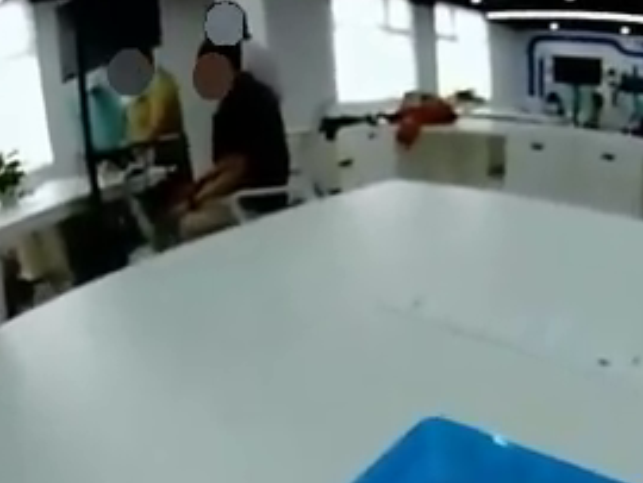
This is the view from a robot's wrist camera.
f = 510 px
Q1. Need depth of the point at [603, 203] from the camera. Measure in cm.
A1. 226.1 centimetres.

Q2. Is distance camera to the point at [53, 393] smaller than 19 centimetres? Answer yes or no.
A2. No.

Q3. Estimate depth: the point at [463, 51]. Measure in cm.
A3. 589.4 centimetres.

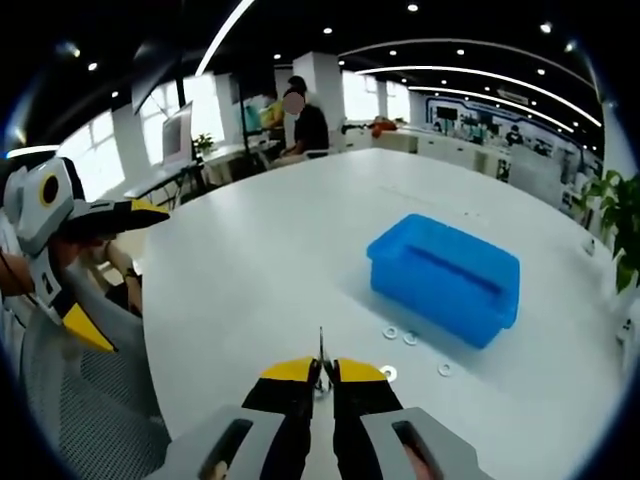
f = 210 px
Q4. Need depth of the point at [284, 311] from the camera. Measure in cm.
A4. 22.0 centimetres.

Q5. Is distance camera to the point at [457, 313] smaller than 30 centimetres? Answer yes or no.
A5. Yes.

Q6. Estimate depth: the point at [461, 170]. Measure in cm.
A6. 70.5 centimetres.

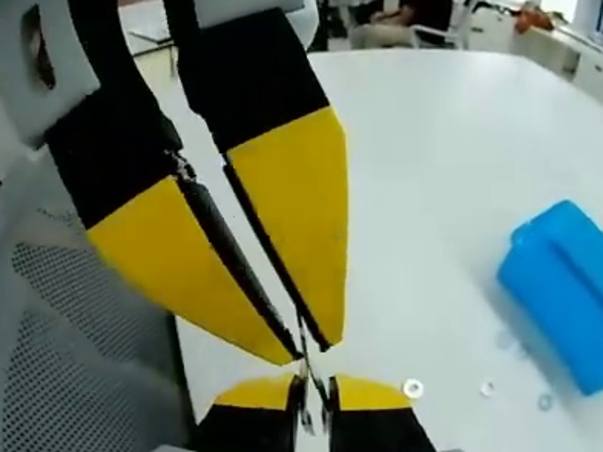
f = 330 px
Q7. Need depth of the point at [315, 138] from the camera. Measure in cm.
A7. 6.3 centimetres.

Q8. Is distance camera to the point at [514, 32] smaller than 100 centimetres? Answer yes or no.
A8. No.

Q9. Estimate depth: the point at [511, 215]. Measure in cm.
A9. 30.7 centimetres.

